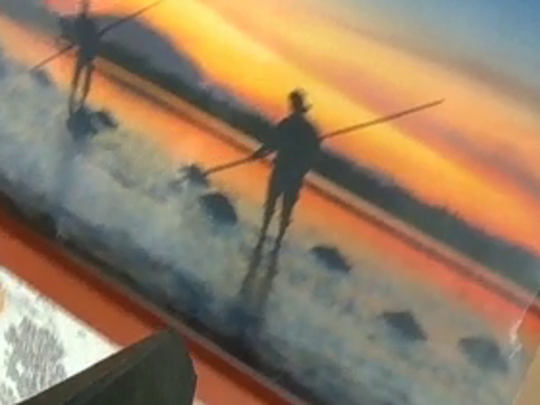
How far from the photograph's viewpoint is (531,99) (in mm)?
280

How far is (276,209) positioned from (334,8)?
0.288ft

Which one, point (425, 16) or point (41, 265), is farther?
point (41, 265)

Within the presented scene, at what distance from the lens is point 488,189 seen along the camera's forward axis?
0.30 m

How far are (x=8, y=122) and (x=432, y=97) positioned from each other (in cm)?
23.3

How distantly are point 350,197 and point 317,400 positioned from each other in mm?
96

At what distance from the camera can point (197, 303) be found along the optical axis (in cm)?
39.9

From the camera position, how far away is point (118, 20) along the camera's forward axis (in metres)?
0.39

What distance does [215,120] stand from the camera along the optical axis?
0.36m

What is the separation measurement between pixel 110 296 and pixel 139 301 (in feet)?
0.05

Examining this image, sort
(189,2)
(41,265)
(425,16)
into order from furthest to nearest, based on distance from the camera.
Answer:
1. (41,265)
2. (189,2)
3. (425,16)

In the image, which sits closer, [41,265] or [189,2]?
[189,2]

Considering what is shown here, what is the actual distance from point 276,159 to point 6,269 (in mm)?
164

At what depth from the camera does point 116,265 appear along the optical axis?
0.42 m

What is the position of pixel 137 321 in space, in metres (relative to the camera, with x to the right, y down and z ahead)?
(-0.058, 0.055, 0.399)

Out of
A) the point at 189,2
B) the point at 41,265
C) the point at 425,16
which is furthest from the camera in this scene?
the point at 41,265

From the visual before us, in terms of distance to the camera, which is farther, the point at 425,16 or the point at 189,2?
the point at 189,2

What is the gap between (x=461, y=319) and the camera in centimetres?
31.6

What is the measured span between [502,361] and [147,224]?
180 millimetres

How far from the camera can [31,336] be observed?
1.588ft

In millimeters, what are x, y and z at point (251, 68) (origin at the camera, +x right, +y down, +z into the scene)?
(-6, -54, 348)

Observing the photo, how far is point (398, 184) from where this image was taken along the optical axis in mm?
318

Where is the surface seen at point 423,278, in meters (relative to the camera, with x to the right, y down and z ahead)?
(0.061, 0.030, 0.323)
